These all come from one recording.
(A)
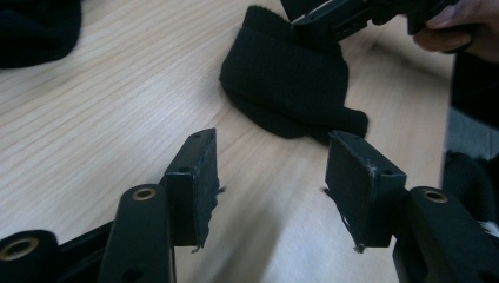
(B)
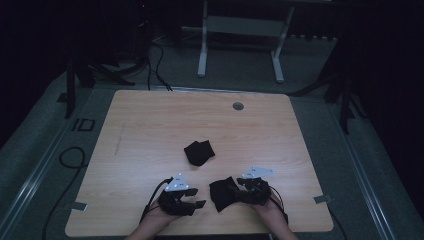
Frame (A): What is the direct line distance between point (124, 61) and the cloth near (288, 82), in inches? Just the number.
3.9

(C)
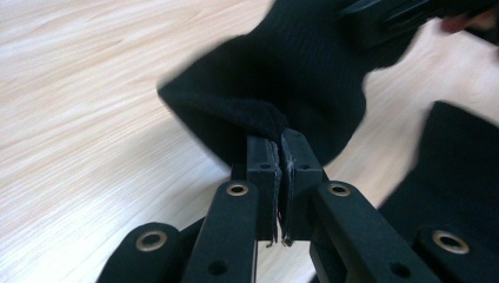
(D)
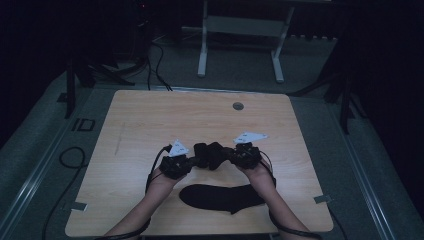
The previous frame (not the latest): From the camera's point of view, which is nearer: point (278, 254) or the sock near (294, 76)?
sock near (294, 76)

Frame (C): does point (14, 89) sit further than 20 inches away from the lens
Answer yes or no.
No.

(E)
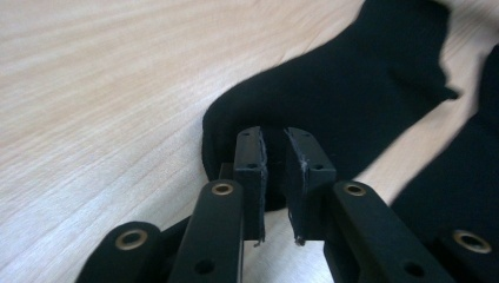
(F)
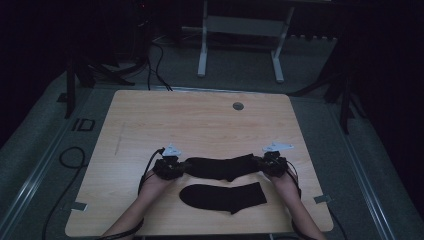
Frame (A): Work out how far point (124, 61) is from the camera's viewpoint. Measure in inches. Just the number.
5.8

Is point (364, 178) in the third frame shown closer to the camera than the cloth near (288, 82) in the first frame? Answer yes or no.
No.

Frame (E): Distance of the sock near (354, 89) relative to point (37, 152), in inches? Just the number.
6.7

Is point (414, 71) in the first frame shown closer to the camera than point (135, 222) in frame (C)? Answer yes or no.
No.

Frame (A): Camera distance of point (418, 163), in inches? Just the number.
6.6

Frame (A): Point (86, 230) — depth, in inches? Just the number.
3.8

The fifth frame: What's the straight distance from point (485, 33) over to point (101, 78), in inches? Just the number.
13.0

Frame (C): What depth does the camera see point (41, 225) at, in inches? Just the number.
5.6

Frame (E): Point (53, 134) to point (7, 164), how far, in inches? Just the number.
0.8

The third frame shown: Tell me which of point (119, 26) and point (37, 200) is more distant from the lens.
point (119, 26)

